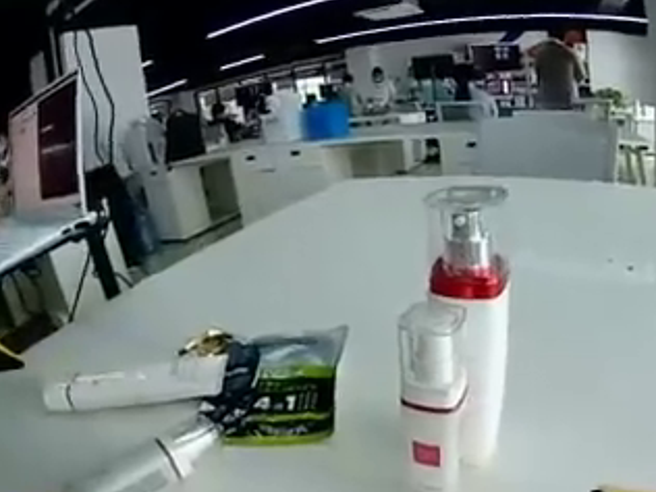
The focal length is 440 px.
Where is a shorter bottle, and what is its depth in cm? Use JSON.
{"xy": [434, 385], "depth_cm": 18.6}
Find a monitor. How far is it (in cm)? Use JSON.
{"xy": [42, 125], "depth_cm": 59.7}
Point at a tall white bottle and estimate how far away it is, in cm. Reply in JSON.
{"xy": [472, 270], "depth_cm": 20.3}
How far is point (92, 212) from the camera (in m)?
0.60
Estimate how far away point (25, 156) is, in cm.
65.0
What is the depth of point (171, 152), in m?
3.37
